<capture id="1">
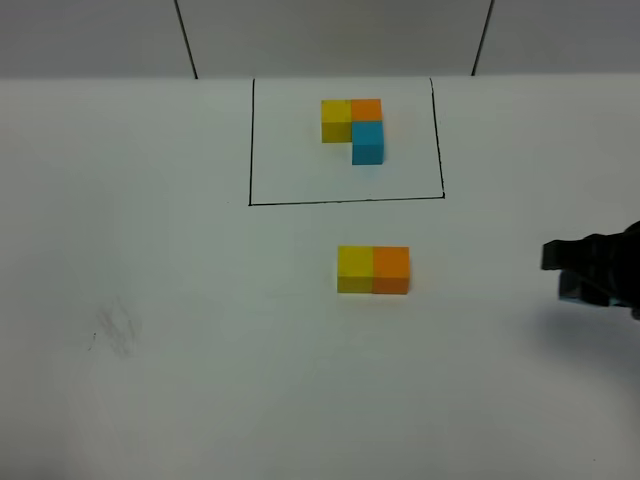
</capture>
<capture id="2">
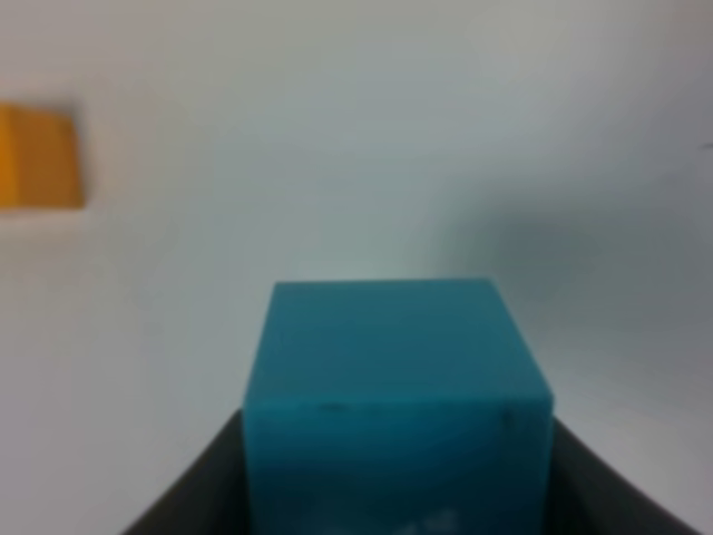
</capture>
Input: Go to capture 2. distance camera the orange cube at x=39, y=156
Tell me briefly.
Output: That's 0.267 meters.
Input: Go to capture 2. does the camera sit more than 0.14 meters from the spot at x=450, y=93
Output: Yep
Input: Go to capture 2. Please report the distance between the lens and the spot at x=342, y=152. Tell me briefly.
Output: 0.263 meters or so.
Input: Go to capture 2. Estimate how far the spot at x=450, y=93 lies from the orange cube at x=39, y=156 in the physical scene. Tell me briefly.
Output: About 0.161 meters.
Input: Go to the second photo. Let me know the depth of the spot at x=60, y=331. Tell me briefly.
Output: Maybe 0.290 meters.
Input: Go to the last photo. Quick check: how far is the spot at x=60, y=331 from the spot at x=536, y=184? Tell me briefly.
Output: My estimate is 0.204 meters.
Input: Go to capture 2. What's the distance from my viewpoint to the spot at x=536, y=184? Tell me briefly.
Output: 0.248 meters from the camera.
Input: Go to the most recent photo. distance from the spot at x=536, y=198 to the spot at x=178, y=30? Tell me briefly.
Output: Just about 0.158 meters.
